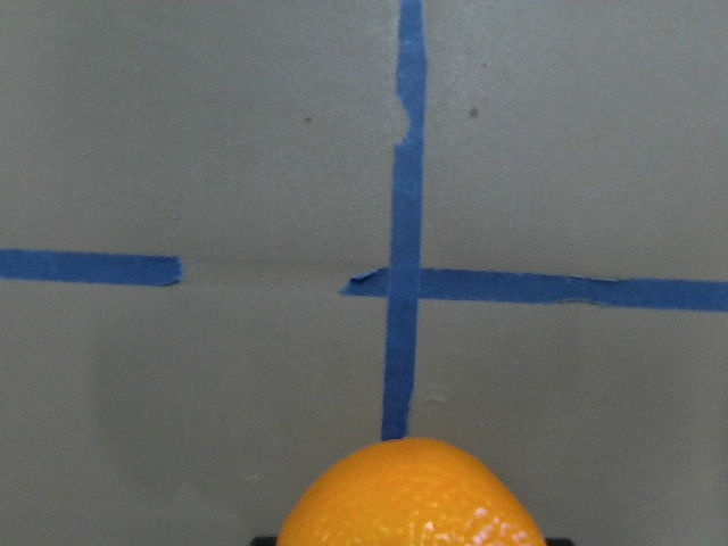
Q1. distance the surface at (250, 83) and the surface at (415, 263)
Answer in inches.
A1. 3.2 inches

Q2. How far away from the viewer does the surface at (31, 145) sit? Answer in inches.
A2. 6.8 inches

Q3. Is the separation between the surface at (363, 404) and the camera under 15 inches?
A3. yes

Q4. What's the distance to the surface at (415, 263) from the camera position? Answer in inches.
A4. 6.7 inches

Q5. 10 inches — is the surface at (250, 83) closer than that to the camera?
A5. yes

